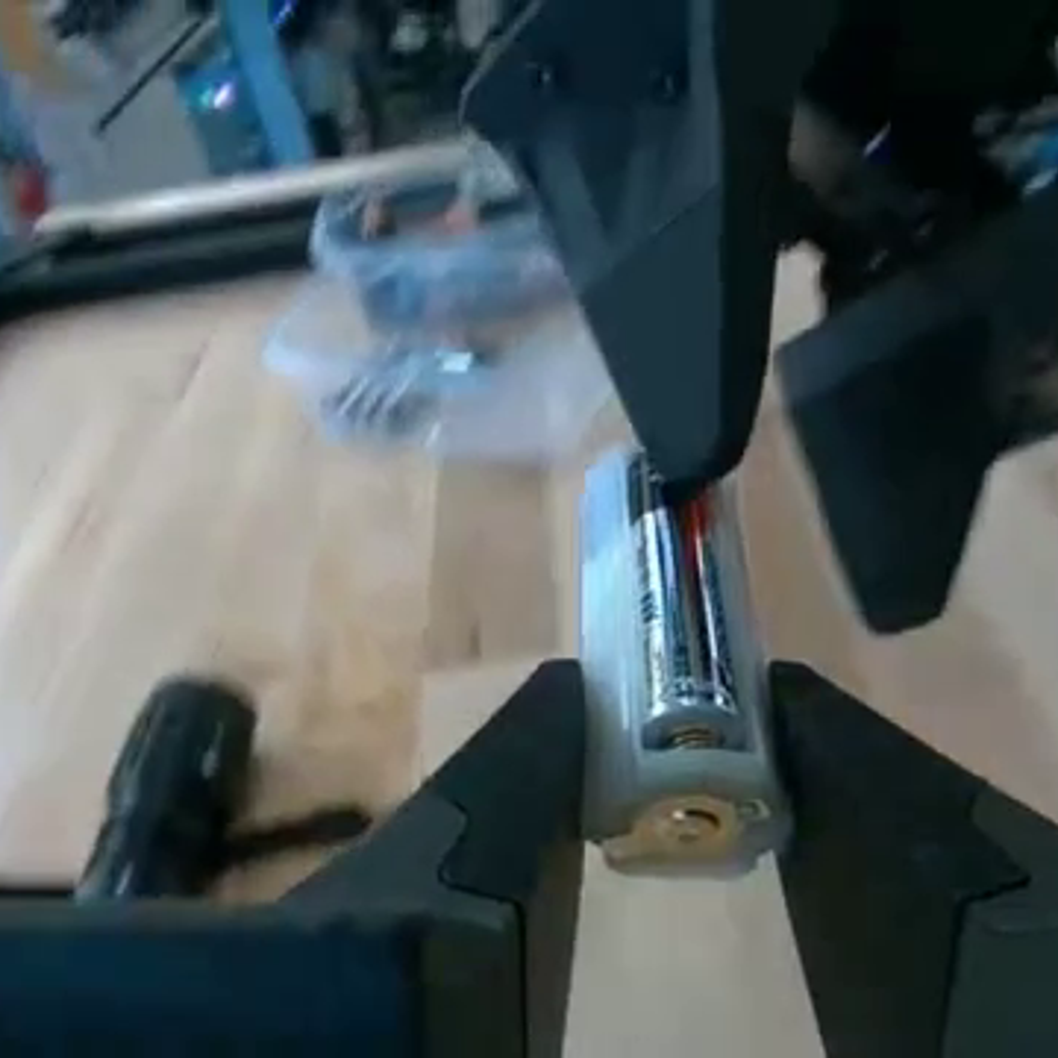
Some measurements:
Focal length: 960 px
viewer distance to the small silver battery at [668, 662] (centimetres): 9
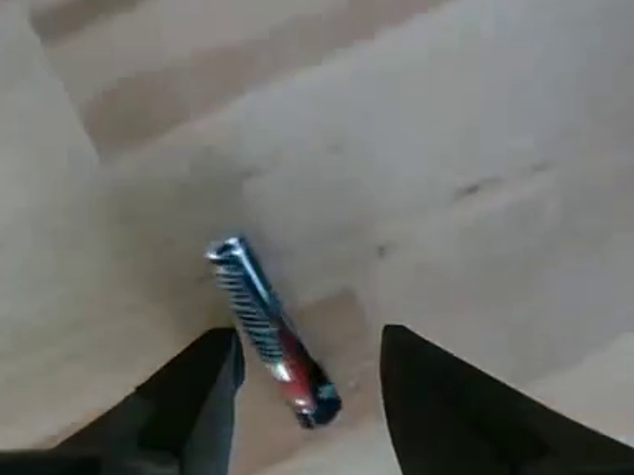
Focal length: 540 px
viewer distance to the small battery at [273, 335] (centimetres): 11
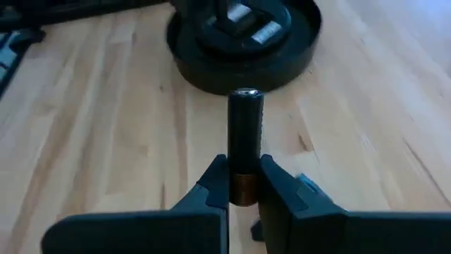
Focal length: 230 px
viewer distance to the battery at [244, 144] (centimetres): 9
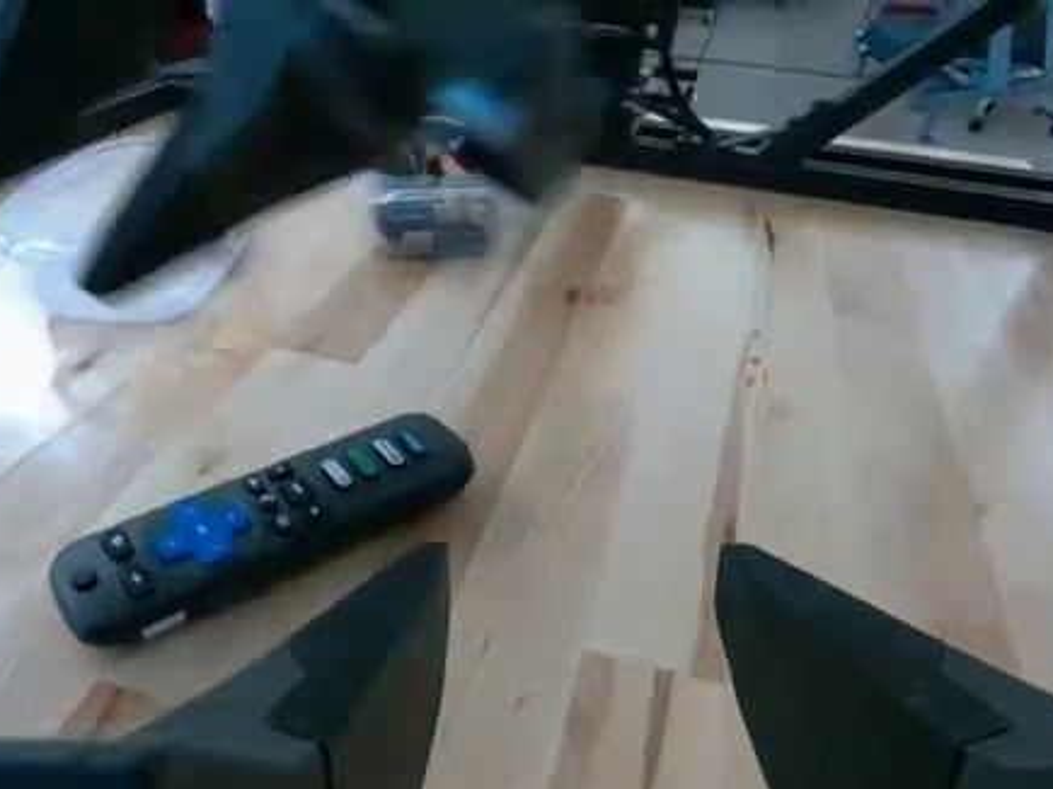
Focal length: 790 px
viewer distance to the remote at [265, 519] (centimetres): 25
